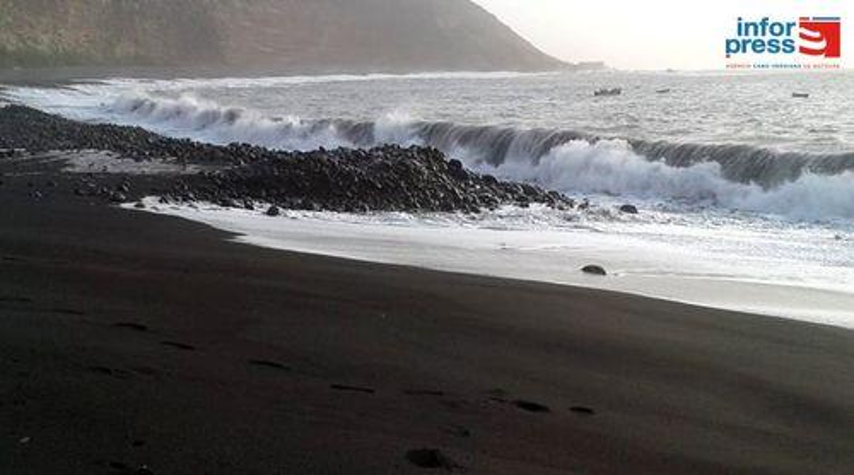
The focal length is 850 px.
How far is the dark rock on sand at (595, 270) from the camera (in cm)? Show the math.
Endpoints: (580, 268), (607, 273)
True span ≈ 24.2 cm
Span in pixels = √((607 − 580)² + (273 − 268)²) = 27 px
Distance = focal length × true span / span in pixels = 850 × 24.2 / 27 = 761.9 cm
